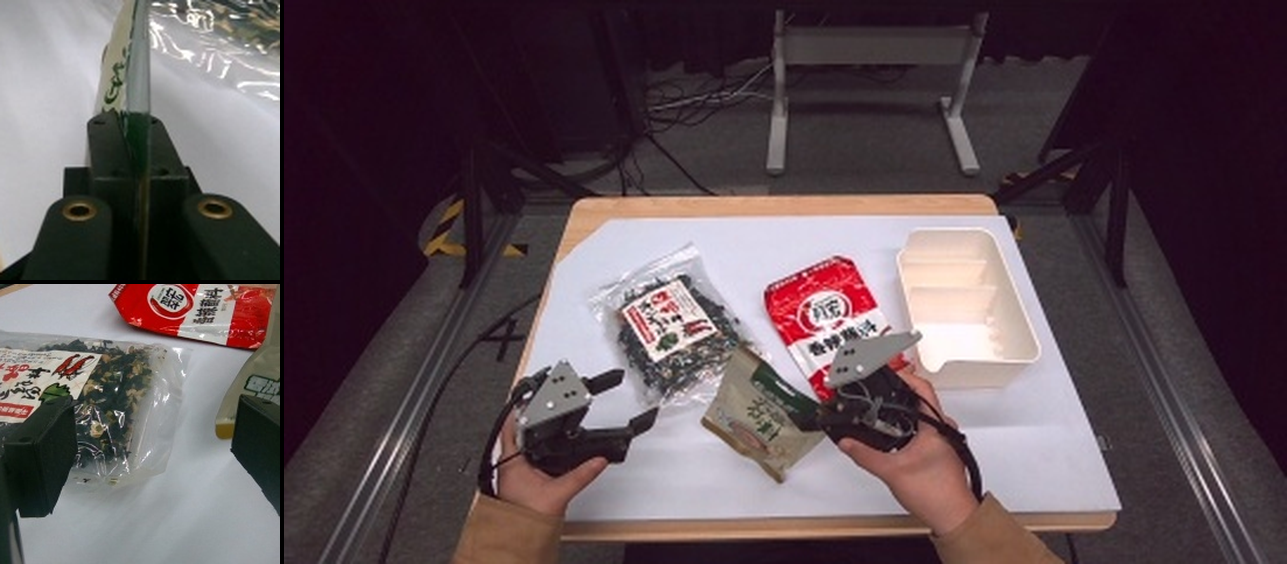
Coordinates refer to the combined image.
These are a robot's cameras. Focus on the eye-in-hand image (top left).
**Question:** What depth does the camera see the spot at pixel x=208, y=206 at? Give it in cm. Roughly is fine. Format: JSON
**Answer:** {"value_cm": 8}

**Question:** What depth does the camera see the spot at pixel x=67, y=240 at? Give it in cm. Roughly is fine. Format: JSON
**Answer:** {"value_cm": 6}

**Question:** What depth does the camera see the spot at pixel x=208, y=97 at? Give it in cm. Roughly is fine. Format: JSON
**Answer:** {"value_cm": 26}

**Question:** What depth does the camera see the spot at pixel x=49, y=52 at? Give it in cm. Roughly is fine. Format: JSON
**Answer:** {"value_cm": 28}

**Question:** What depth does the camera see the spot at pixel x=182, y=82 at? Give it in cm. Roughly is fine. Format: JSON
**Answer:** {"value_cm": 27}

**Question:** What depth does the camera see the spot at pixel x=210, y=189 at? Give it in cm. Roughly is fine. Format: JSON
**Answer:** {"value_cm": 24}

